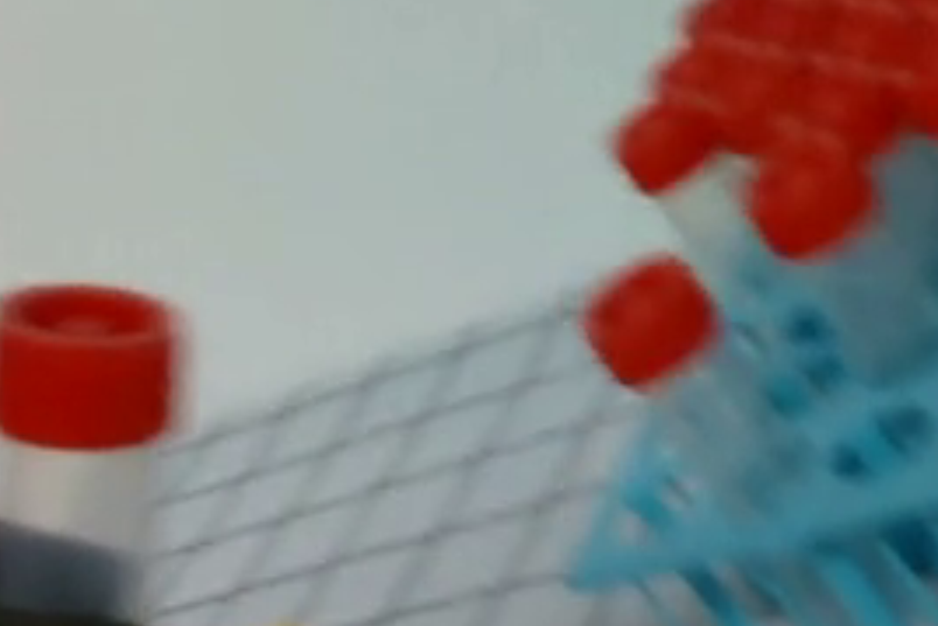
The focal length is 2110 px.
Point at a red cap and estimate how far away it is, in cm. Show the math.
Location: (645, 323)
Edges: (599, 357), (697, 284)
Span in pixels = √((697 − 599)² + (357 − 284)²) = 122 px
True span ≈ 2.5 cm
Distance from the camera = focal length × true span ÷ span in pixels = 2110 × 2.5 ÷ 122 = 43.2 cm
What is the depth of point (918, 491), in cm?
41.6
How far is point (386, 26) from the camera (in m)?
0.695
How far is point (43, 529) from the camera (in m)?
0.304
